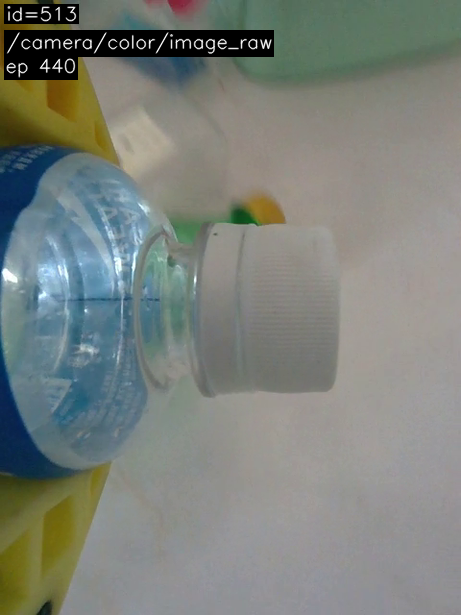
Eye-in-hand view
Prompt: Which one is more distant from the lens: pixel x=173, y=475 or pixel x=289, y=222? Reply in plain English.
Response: Pixel x=289, y=222 is further away.

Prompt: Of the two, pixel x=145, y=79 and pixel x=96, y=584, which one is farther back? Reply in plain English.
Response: Pixel x=145, y=79 sits farther back.

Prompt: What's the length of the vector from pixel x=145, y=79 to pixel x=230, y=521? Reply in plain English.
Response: Best guess: 12 inches.

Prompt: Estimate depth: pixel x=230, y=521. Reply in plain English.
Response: Its depth is about 8 inches.

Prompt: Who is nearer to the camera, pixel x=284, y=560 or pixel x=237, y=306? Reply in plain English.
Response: Pixel x=237, y=306.

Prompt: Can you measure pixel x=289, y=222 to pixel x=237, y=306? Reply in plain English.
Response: Around 8 inches.

